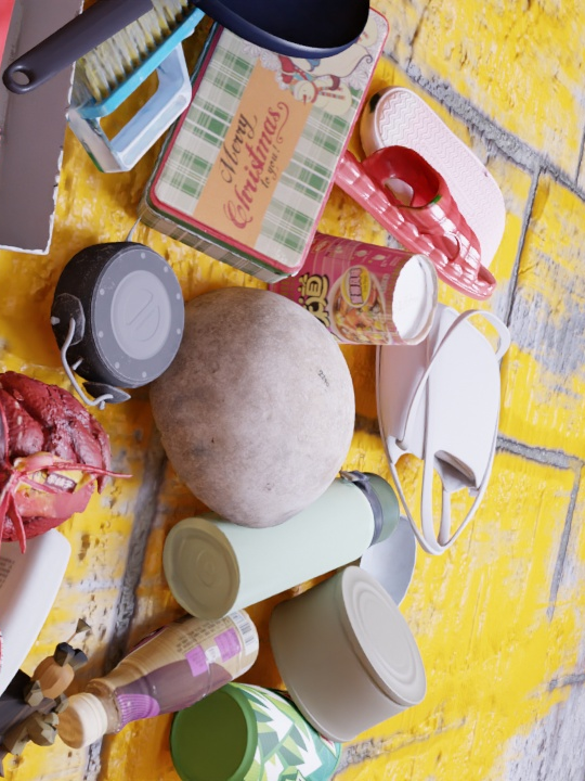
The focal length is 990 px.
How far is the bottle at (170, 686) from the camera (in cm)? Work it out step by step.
Edges: (57, 734), (253, 622)
Physical size ≈ 16.0 cm
Apparent size = √((253 - 57)² + (734 - 622)²) = 226 px
Depth = focal length × physical size / apparent size = 990 × 16.0 / 226 = 70.1 cm
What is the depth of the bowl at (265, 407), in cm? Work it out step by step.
Edges: (251, 287), (251, 527)
Physical size ≈ 17.1 cm
Apparent size = 527 - 287 = 240 px
Depth = focal length × physical size / apparent size = 990 × 17.1 / 240 = 70.5 cm
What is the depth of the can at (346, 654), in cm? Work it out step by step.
Edges: (310, 588), (383, 721)
Physical size ≈ 12.7 cm
Apparent size = √((383 - 310)² + (721 - 588)²) = 152 px
Depth = focal length × physical size / apparent size = 990 × 12.7 / 152 = 82.7 cm
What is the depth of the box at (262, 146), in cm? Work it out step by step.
Edges: (375, 10), (265, 282)
Physical size ≈ 19.8 cm
Apparent size = √((375 - 265)² + (282 - 10)²) = 293 px
Depth = focal length × physical size / apparent size = 990 × 19.8 / 293 = 66.9 cm
